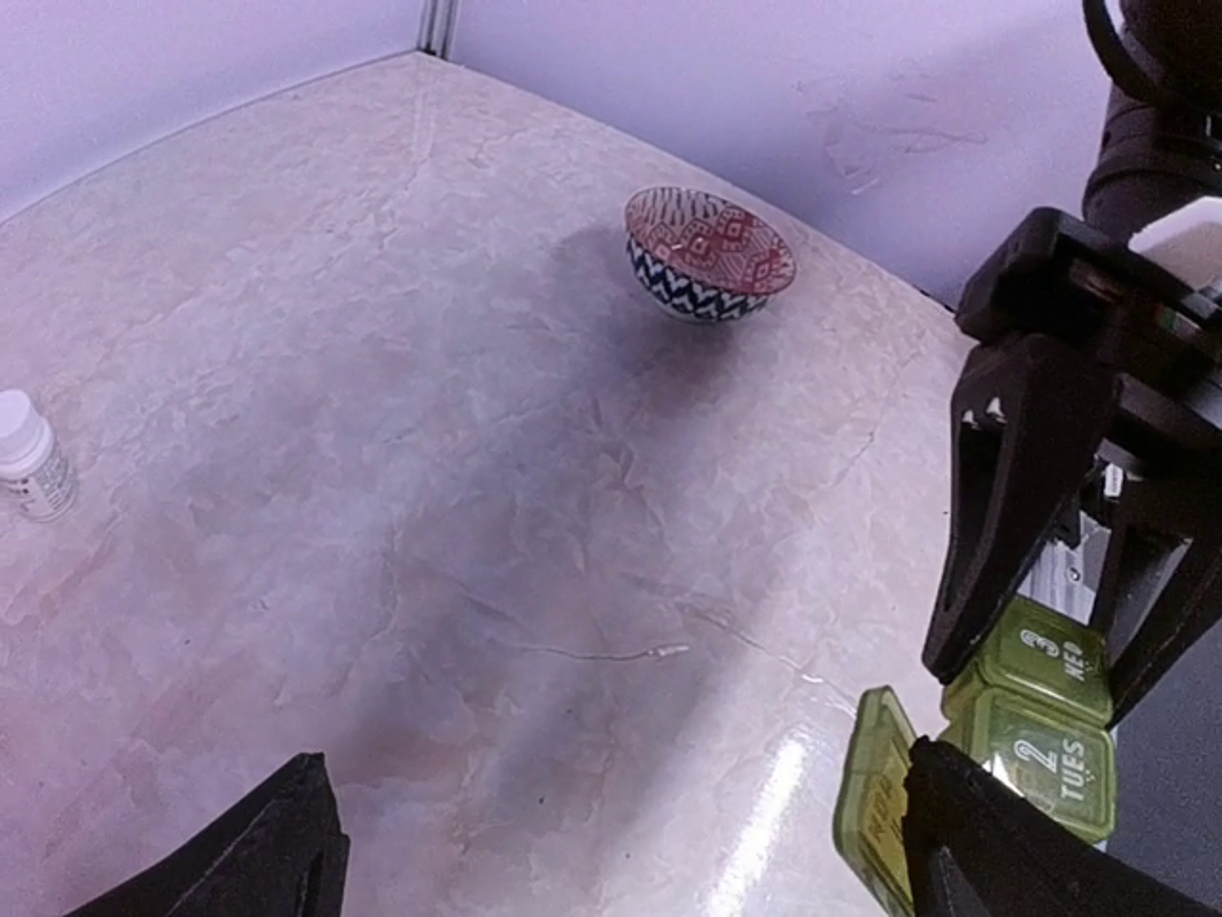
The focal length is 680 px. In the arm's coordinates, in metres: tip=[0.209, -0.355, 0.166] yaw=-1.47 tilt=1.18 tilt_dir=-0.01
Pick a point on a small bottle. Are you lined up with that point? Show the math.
Small bottle: pixel (35, 472)
Spot straight below the gripper: (506, 879)
Gap right in the image ≈ -0.225 m
Gap up in the image ≈ 0.115 m
Image right, in the arm's axes = (cos(yaw), sin(yaw)) = (cos(-1.47), sin(-1.47)) = (0.101, -0.995)
Image up, in the arm's axes = (-sin(yaw), cos(yaw)) = (0.995, 0.101)
Move = gap right × image right + gap up × image up = -0.225 × (0.101, -0.995) + 0.115 × (0.995, 0.101) = (0.092, 0.235) m
Goal = tip + move = (0.209, -0.355) + (0.092, 0.235) = (0.301, -0.120) m
Length of the move = √(0.092² + 0.235²) = 0.252 m
Lined up (within 0.02 m)? 0.252 ≥ 0.02, so no
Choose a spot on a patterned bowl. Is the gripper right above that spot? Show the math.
Patterned bowl: pixel (711, 258)
Spot straight below the gripper: (506, 879)
Gap right in the image ≈ 0.110 m
Gap up in the image ≈ 0.392 m
Image right, in the arm's axes = (cos(yaw), sin(yaw)) = (cos(-1.47), sin(-1.47)) = (0.101, -0.995)
Image up, in the arm's axes = (-sin(yaw), cos(yaw)) = (0.995, 0.101)
Move = gap right × image right + gap up × image up = 0.110 × (0.101, -0.995) + 0.392 × (0.995, 0.101) = (0.401, -0.070) m
Goal = tip + move = (0.209, -0.355) + (0.401, -0.070) = (0.610, -0.425) m
Length of the move = √(0.401² + (-0.070)²) = 0.407 m
Lined up (within 0.02 m)? 0.407 ≥ 0.02, so no
